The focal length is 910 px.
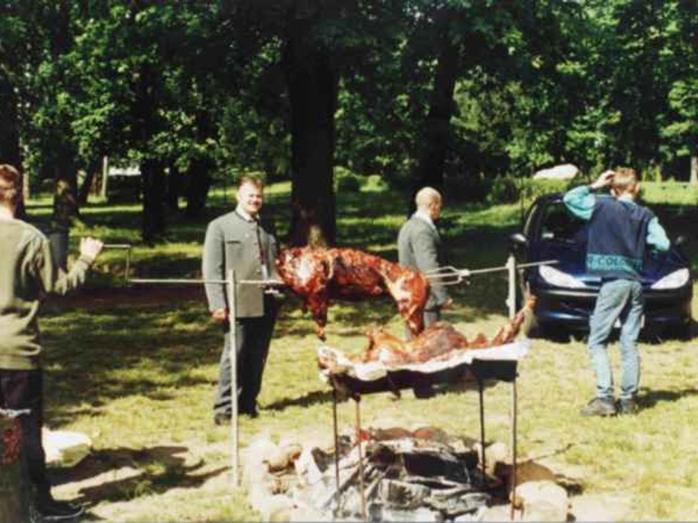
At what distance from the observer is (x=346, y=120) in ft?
104

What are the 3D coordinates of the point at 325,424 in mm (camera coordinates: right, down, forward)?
(-224, 1581, 8832)

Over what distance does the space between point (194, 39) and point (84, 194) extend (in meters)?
32.3

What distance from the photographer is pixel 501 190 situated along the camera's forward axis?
142 feet

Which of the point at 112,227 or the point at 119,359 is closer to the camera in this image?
the point at 119,359

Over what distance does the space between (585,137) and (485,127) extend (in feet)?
20.1

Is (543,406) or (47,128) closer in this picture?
(543,406)

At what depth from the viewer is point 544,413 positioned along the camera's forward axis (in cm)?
918

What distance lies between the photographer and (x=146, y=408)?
9.70 meters

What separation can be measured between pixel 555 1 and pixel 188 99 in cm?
1193

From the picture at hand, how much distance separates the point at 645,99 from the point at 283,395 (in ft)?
72.7

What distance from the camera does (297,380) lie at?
10799mm

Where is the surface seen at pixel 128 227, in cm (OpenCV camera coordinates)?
(-803, -125, 3318)

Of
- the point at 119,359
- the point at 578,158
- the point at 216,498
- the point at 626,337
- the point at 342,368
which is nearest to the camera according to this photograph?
the point at 342,368

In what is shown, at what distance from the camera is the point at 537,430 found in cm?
858

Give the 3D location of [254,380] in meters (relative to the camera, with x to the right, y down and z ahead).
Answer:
(-0.93, 1.18, 8.96)

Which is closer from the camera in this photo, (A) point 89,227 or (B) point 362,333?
(B) point 362,333

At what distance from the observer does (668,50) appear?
28.0 m

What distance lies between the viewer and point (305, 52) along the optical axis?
17.0 metres

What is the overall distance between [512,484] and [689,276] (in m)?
7.43

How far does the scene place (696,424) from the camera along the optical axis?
8.68 m

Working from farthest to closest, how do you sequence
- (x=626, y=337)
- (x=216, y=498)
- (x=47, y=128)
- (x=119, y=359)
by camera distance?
1. (x=47, y=128)
2. (x=119, y=359)
3. (x=626, y=337)
4. (x=216, y=498)

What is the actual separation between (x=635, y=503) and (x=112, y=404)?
571 centimetres
